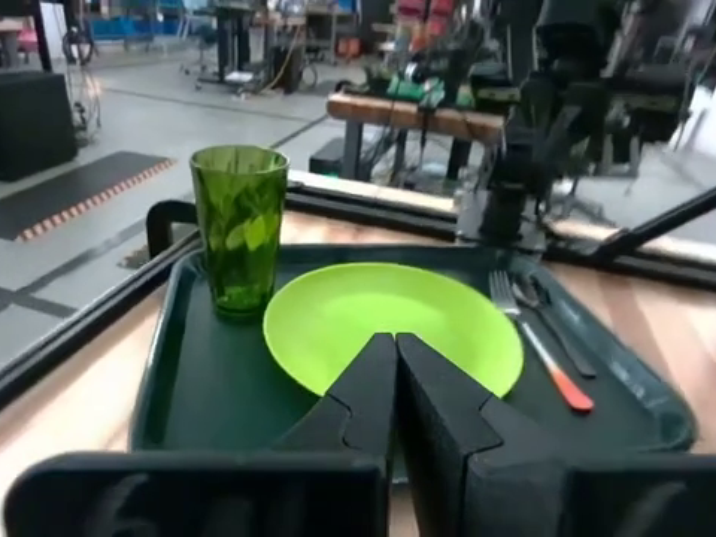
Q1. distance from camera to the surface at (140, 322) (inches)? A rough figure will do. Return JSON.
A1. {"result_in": 19}

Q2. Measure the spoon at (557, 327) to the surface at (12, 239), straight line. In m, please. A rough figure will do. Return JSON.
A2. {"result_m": 2.69}

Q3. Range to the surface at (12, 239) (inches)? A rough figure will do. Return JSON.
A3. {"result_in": 94}

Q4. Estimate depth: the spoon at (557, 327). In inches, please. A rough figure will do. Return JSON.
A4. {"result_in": 21}

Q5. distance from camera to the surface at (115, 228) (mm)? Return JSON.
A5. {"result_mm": 2582}

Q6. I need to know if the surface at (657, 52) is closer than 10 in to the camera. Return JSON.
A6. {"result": false}

